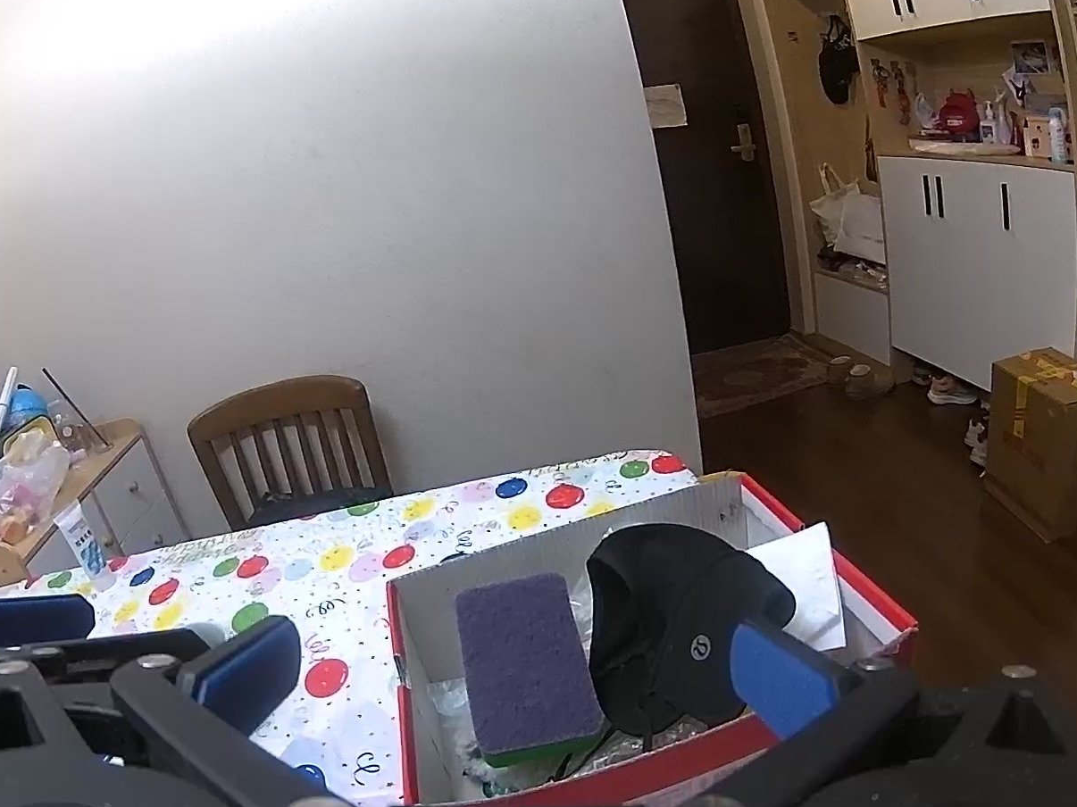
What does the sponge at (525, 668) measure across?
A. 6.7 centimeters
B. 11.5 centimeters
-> A.
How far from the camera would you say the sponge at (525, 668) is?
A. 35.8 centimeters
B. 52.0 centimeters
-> A.
